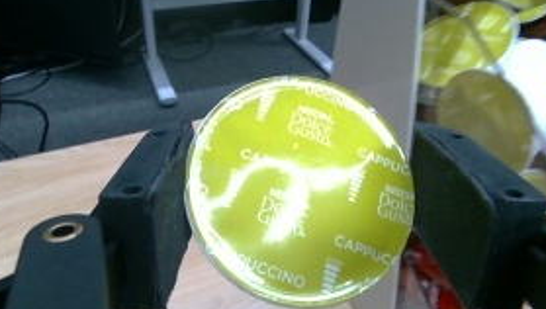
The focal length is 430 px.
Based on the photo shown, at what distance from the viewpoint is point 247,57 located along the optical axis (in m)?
1.981

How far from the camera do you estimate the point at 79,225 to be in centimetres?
6.6

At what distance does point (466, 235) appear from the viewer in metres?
0.076

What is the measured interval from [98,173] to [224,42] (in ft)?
5.700

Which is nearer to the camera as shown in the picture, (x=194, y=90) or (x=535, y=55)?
(x=535, y=55)

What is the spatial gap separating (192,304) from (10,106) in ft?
5.090

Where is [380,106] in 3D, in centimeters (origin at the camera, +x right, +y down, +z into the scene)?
(6.3, -2.8, 24.9)

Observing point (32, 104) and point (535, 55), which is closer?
point (535, 55)

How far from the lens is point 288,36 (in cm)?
216.1

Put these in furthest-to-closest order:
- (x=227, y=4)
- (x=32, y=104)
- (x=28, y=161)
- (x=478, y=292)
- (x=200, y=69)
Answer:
(x=227, y=4) > (x=200, y=69) > (x=32, y=104) > (x=28, y=161) > (x=478, y=292)

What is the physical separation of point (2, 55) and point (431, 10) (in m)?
2.008

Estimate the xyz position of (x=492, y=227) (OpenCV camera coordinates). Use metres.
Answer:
(0.035, 0.012, 0.069)

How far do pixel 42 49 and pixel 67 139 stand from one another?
1.615 feet

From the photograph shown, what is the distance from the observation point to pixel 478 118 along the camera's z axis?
0.195 meters

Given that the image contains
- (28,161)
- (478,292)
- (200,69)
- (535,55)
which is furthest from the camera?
(200,69)

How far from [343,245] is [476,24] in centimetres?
18.4

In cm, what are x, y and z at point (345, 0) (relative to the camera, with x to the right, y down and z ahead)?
(4.4, -9.4, 25.5)

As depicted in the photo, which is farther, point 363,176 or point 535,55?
point 535,55

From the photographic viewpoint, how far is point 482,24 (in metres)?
0.215

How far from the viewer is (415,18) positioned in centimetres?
20.5

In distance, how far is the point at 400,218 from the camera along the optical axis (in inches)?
3.40

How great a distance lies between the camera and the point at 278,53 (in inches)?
79.77

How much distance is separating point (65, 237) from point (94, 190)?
0.383 m
